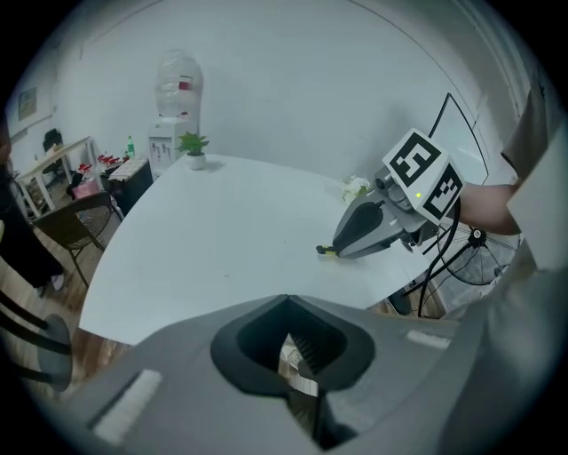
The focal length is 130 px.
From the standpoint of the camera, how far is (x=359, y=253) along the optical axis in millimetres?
176

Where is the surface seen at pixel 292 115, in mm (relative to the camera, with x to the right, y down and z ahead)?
(49, -806, 794)

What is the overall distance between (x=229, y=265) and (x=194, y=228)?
0.307 ft

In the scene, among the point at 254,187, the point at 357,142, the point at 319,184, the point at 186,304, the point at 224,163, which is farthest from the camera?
the point at 357,142

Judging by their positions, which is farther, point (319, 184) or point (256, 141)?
point (256, 141)

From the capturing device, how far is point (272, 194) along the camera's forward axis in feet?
1.179

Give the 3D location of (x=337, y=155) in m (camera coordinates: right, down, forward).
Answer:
(0.421, -0.594, 0.965)

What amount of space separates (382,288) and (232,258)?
287mm

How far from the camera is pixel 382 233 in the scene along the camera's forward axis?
14.9 cm

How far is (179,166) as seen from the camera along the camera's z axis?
0.336 meters

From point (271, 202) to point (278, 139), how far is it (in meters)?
0.851

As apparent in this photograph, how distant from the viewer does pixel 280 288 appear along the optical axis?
0.576 ft

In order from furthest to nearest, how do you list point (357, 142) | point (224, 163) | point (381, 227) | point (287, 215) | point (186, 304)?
1. point (357, 142)
2. point (224, 163)
3. point (287, 215)
4. point (381, 227)
5. point (186, 304)

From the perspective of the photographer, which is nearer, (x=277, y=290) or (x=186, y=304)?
(x=186, y=304)

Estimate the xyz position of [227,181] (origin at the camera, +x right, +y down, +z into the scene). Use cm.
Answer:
(-16.0, -12.9, 34.2)

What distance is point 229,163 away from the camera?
43.5 cm

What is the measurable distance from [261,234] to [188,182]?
24.6cm

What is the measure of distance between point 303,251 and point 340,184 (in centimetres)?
56.8

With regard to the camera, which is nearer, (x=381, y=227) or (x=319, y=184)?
(x=381, y=227)

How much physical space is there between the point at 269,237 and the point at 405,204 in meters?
0.210

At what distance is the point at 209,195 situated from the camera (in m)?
0.275

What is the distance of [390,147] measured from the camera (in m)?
0.858

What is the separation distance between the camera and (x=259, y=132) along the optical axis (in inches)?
34.68
